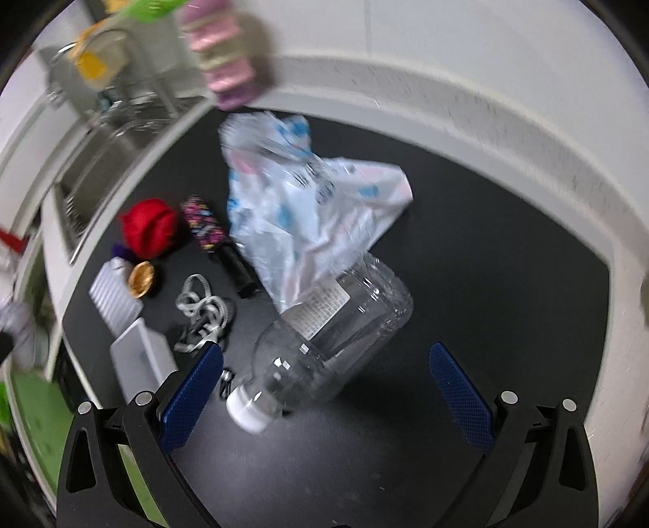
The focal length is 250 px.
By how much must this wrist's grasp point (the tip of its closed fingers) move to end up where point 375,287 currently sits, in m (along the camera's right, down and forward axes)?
(0.024, -0.030, 0.002)

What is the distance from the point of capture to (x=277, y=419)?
0.161 m

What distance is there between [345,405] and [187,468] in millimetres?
160

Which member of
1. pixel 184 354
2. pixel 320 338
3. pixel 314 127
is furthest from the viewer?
pixel 314 127

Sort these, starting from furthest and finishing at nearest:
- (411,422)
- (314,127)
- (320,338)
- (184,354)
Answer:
(314,127), (184,354), (411,422), (320,338)

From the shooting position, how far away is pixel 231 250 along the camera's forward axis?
7.82 inches

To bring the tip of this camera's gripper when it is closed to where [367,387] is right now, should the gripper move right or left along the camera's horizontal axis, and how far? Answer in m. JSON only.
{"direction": "right", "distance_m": 0.027}

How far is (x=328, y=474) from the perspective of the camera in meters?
0.141

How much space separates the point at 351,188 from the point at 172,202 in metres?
0.227

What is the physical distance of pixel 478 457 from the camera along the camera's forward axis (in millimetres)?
129

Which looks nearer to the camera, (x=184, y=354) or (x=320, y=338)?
(x=320, y=338)

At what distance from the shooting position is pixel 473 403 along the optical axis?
0.220 feet

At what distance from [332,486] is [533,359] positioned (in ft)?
0.626

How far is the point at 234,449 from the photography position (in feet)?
0.502

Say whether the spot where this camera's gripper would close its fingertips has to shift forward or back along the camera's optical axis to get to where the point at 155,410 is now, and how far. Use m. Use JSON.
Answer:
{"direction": "back", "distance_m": 0.069}

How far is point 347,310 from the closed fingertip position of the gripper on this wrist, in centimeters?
2.1

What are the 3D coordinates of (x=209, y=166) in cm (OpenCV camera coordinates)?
(-14.6, -13.5, 26.4)

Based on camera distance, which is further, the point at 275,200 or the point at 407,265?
the point at 407,265

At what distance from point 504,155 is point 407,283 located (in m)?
0.223

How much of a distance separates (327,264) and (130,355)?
0.673 ft

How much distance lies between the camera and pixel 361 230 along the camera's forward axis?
7.30 inches

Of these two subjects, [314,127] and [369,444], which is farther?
[314,127]

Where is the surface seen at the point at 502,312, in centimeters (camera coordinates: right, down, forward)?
(14.4, 3.0, 16.8)

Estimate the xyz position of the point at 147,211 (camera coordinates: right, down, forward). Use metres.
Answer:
(-0.172, -0.061, 0.188)

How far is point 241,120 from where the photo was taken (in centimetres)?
14.5

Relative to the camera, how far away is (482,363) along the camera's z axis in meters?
0.157

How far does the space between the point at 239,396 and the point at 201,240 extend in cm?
13.5
